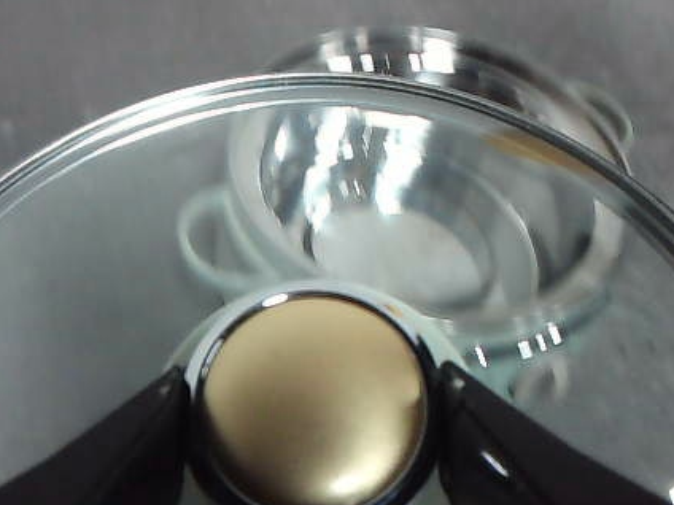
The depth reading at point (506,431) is 103 millimeters.
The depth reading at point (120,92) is 631 millimeters.
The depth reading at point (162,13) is 709 millimeters.
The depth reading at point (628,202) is 194 millimeters.
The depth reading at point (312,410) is 113 millimeters.
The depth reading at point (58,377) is 201 millimeters.
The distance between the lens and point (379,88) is 200 millimeters.
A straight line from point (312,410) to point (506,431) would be 29 millimeters long.
